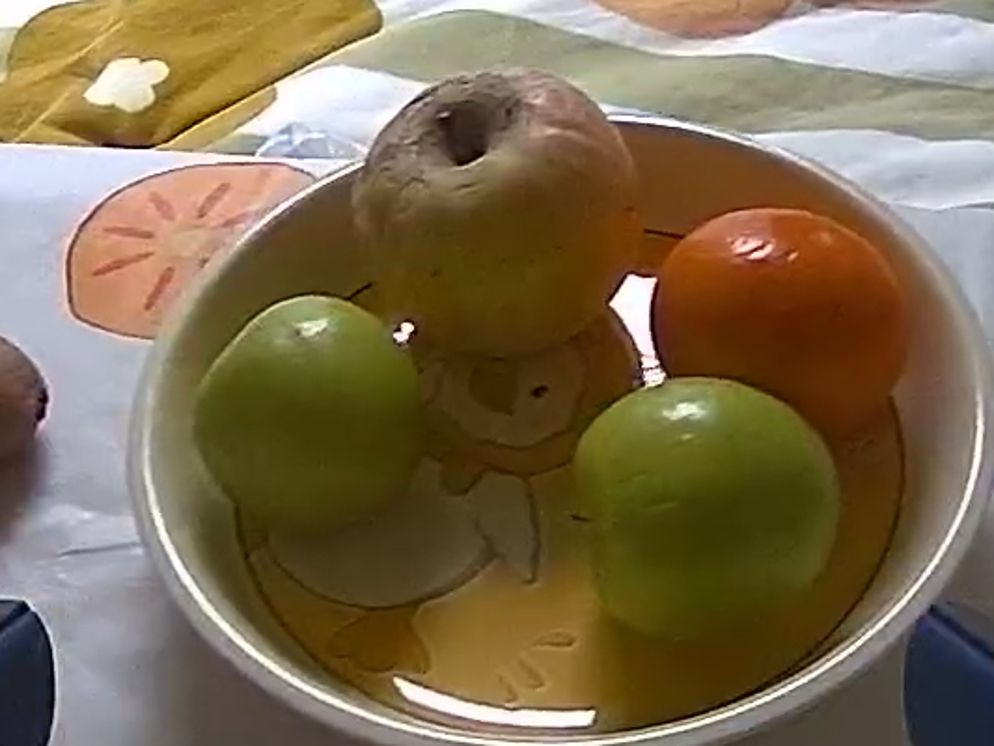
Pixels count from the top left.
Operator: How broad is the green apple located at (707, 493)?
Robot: To grasp the green apple located at (707, 493), the gripper must open about 0.051 meters.
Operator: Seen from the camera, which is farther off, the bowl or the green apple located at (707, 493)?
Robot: When the bowl and the green apple located at (707, 493) are compared by camera distance, the farther is the bowl.
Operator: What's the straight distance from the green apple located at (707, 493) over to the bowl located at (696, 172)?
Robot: A string stretched from the green apple located at (707, 493) to the bowl located at (696, 172) would measure 0.133 meters.
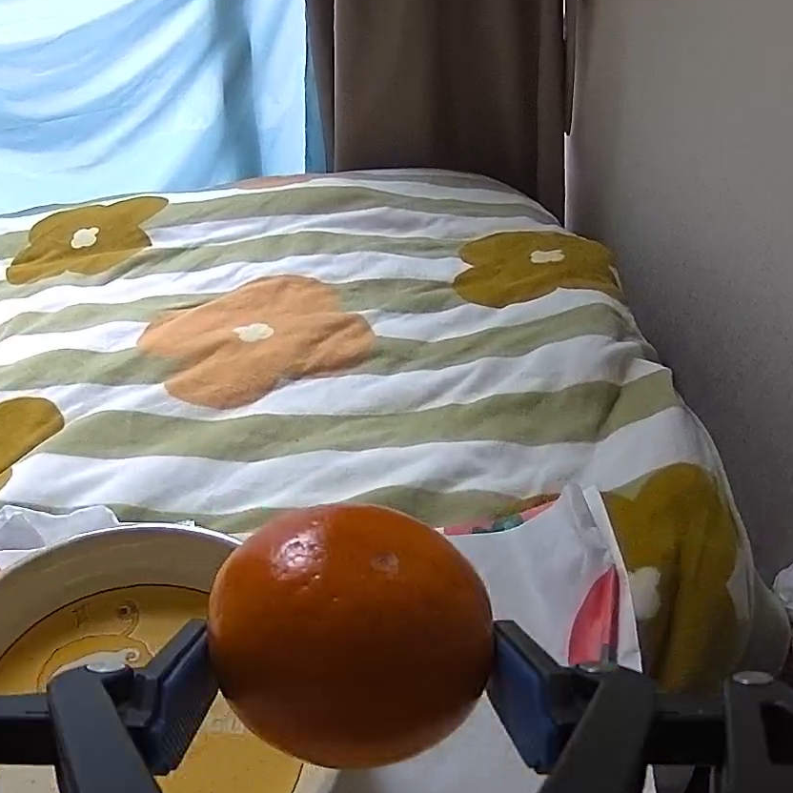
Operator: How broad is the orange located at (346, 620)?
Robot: To grasp the orange located at (346, 620), the gripper must open about 0.051 meters.
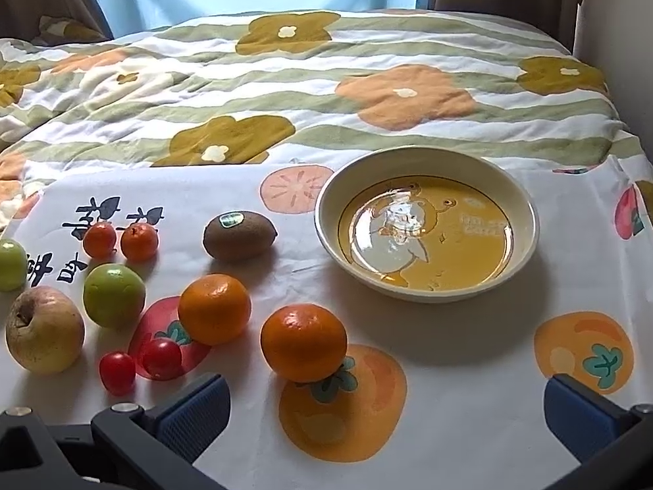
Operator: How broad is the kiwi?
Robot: To grasp the kiwi, the gripper must open about 0.044 meters.
